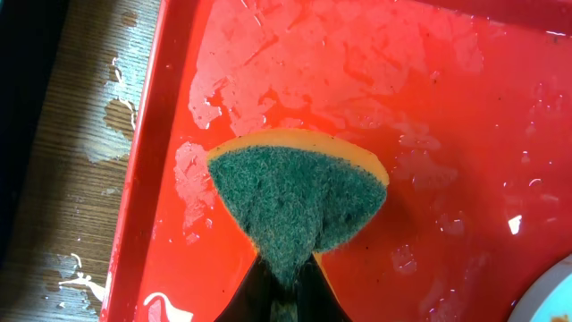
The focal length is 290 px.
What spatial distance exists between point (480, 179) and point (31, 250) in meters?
0.27

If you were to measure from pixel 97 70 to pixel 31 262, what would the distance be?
0.387ft

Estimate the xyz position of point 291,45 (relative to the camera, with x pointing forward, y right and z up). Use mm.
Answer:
(164, 3, 66)

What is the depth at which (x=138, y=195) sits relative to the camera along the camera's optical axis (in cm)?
15.6

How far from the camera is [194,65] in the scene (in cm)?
16.3

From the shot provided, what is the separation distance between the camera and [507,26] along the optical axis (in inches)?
6.58

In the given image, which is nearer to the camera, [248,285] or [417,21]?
[248,285]

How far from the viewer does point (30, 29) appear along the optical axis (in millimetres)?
138

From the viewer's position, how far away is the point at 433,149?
17.0cm

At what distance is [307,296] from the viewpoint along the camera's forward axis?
65 mm

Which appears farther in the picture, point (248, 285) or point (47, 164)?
point (47, 164)

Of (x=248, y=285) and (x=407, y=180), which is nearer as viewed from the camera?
(x=248, y=285)

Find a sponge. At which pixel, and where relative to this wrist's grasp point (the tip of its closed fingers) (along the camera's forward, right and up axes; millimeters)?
(299,197), offset (-18, 4, 24)

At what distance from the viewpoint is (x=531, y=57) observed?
16.9 cm

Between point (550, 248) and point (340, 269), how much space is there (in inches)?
5.09

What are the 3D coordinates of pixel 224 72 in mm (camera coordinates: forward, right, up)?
(164, -35, 50)

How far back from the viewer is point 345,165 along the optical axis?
0.266ft

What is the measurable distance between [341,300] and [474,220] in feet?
0.30
